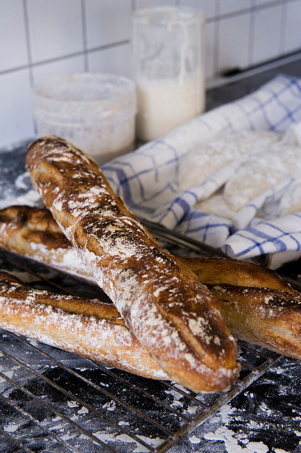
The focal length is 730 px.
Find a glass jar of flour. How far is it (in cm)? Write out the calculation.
Position in the image: (167, 68)
Opposite edges: (164, 134), (170, 7)
Size in the image = √((170 - 164)² + (134 - 7)²) = 127 px
Real size ≈ 19.1 cm
Distance = focal length · real size / size in the image = 730 · 19.1 / 127 = 109.8 cm
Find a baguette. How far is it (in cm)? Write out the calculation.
Position in the image: (135, 270)
Opposite edges: (35, 141), (227, 386)
Size in the image = √((227 - 35)² + (386 - 141)²) = 311 px
Real size ≈ 28.9 cm
Distance = focal length · real size / size in the image = 730 · 28.9 / 311 = 67.8 cm
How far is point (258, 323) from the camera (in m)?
0.714
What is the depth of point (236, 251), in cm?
83.4
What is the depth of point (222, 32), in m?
1.348
